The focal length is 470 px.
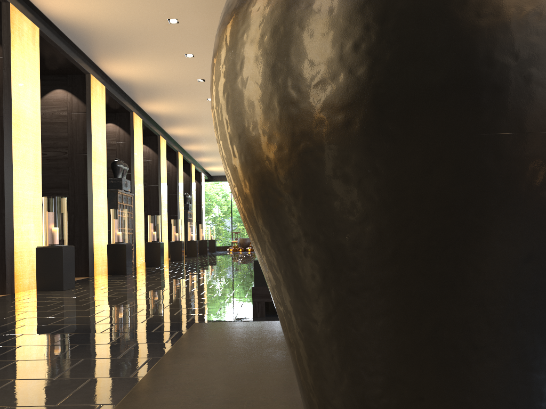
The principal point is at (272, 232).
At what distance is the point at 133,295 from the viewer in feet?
20.1

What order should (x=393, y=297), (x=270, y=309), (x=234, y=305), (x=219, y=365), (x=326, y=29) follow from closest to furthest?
(x=326, y=29) → (x=393, y=297) → (x=219, y=365) → (x=270, y=309) → (x=234, y=305)

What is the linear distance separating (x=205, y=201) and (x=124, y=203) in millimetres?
18252

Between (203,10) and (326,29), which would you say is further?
(203,10)

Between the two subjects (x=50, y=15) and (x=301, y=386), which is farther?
(x=50, y=15)

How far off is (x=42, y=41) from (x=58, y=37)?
0.40 metres

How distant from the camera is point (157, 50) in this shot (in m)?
9.12

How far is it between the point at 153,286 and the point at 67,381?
4952mm

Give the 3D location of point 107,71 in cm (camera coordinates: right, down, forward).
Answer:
(-357, -348, 1021)

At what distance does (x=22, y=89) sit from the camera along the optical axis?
23.1ft

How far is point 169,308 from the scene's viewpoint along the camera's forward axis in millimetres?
4911

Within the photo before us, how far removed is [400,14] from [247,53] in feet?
0.28

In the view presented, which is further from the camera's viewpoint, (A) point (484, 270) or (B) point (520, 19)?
(A) point (484, 270)

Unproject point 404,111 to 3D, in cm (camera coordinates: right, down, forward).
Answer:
(6, -5, 21)

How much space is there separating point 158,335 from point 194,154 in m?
17.6

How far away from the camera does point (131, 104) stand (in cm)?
1248

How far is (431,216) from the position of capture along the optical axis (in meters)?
0.22

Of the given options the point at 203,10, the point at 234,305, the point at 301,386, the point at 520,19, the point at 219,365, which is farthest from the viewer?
the point at 203,10

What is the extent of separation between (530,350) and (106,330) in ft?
12.7

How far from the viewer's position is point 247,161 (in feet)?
0.90

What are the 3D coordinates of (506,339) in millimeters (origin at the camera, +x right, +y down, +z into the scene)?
(117, 53, 235)

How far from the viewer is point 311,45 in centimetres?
22

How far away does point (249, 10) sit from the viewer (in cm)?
26
